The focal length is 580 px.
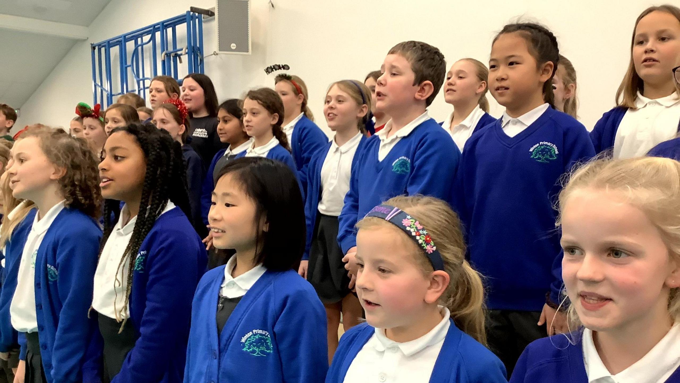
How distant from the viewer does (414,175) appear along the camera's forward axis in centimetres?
214

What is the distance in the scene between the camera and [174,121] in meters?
3.82

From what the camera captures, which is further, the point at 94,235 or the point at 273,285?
the point at 94,235

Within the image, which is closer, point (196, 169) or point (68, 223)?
point (68, 223)

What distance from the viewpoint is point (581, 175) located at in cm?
100

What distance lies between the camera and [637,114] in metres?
2.09

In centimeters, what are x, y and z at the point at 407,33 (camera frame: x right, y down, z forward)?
(59, -138, 508)

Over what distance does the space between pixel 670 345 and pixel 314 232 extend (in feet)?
7.63

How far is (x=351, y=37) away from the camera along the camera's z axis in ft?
18.5

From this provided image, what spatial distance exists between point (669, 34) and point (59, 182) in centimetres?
247

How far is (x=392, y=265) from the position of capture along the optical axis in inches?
52.1

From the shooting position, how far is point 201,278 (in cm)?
183

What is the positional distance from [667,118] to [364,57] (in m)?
3.77

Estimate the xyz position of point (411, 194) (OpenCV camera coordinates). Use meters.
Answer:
(0.26, 0.01, 2.09)

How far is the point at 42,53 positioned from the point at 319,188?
8821 millimetres

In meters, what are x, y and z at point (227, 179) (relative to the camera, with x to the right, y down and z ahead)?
(-0.34, -0.04, 1.76)

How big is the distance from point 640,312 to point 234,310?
1.06 meters

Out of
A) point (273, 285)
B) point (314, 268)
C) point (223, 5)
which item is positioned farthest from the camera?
point (223, 5)

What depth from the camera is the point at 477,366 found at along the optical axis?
124 centimetres

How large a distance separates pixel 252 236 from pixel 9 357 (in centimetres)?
178

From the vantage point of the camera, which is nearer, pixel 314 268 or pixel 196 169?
pixel 314 268

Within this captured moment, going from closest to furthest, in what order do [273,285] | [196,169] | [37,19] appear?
[273,285], [196,169], [37,19]

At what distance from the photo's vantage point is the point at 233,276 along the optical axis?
1739mm
